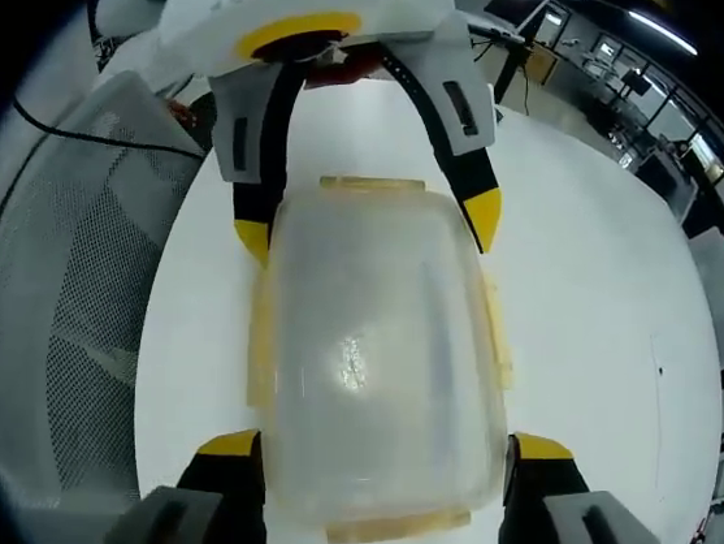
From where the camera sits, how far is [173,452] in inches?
5.23

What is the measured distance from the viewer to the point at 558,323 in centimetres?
20.3

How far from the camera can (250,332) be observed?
183 mm

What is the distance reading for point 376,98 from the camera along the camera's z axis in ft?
1.148

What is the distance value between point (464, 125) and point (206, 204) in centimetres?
23.8

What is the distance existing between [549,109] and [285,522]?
132.48 inches

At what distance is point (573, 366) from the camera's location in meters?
0.184

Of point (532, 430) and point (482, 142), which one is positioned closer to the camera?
point (482, 142)

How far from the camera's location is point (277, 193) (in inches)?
5.60

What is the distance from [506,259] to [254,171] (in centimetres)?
21.8

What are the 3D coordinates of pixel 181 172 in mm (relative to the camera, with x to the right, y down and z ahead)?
(-211, -121, 255)

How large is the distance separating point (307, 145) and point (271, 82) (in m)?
0.200

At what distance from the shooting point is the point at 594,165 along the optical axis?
1.222 feet

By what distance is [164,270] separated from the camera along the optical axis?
0.200 m

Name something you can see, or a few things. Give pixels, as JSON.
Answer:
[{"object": "black cable", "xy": [109, 142]}, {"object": "chair", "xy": [42, 296]}, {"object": "container", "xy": [377, 361]}]

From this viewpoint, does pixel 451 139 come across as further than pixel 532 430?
No

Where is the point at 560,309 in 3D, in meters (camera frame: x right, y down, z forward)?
(0.189, 0.031, 0.210)
